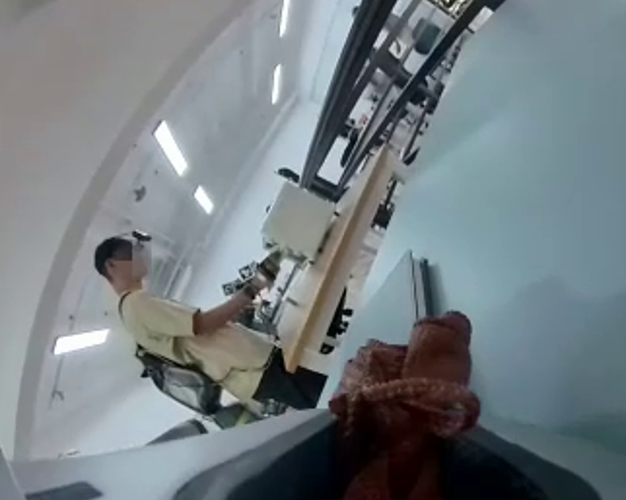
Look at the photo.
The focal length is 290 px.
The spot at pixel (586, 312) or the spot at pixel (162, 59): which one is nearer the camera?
the spot at pixel (586, 312)
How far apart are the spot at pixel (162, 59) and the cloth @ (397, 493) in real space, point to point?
253.2 centimetres
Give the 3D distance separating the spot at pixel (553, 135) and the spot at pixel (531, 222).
6.9 centimetres
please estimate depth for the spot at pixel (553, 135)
14.4 centimetres
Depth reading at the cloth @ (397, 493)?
6.9 centimetres
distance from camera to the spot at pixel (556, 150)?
13.5 centimetres
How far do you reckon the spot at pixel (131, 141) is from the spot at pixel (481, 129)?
227.3 centimetres
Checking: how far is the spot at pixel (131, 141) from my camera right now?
191.9 centimetres
